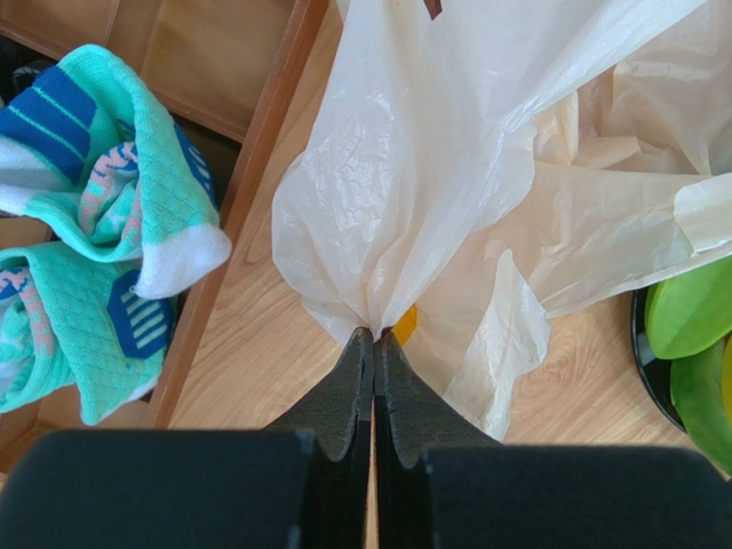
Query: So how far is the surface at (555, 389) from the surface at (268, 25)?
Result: 11.7 inches.
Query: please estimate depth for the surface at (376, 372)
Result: 4.3 inches.
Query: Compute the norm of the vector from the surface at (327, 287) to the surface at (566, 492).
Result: 5.3 inches.
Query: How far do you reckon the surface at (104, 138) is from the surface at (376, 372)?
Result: 8.6 inches.
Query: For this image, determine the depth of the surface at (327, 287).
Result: 6.4 inches.
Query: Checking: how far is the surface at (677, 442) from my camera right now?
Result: 13.6 inches.
